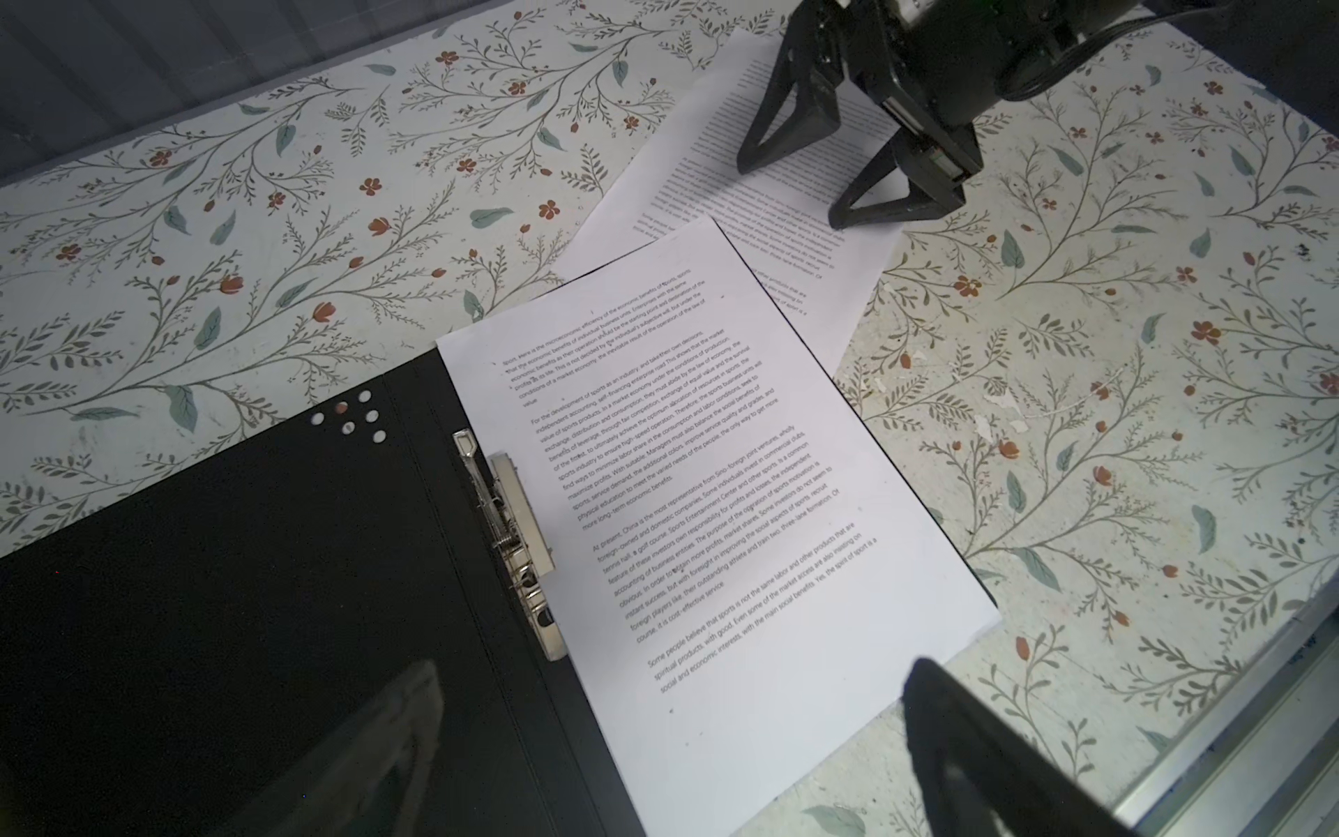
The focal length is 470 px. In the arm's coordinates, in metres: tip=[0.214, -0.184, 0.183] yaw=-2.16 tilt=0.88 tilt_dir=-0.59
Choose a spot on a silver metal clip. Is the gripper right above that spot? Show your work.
Silver metal clip: pixel (513, 530)
Spot straight below the gripper: (668, 657)
Offset right in the picture ≈ -0.086 m
Offset up in the picture ≈ 0.062 m
Picture right, in the arm's axes = (cos(yaw), sin(yaw)) = (cos(-2.16), sin(-2.16)) = (-0.556, -0.831)
Picture up, in the arm's axes = (-sin(yaw), cos(yaw)) = (0.831, -0.556)
Move = offset right · picture right + offset up · picture up = -0.086 · (-0.556, -0.831) + 0.062 · (0.831, -0.556) = (0.099, 0.037) m
New position = tip + move = (0.214, -0.184) + (0.099, 0.037) = (0.313, -0.147) m
Length of the move = √(0.099² + 0.037²) = 0.106 m
Lined up (within 0.02 m)? 0.106 ≥ 0.02, so no
